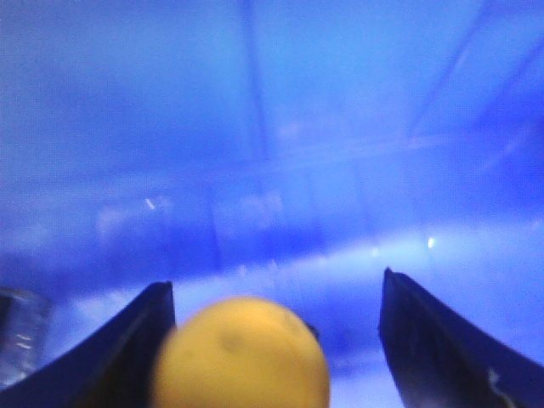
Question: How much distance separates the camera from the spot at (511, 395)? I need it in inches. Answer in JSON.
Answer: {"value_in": 2.4}

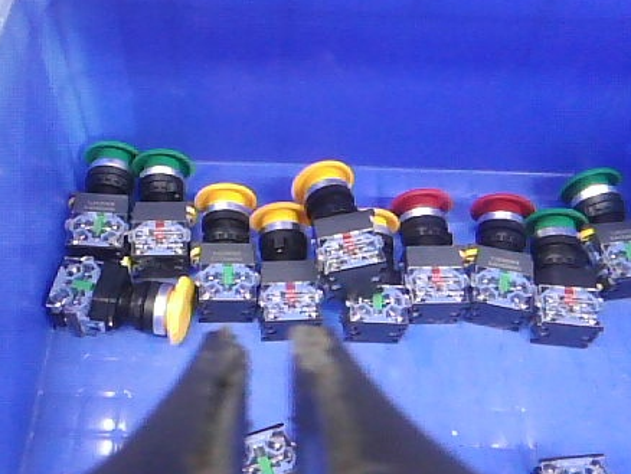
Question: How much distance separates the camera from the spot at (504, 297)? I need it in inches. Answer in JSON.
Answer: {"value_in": 16.2}

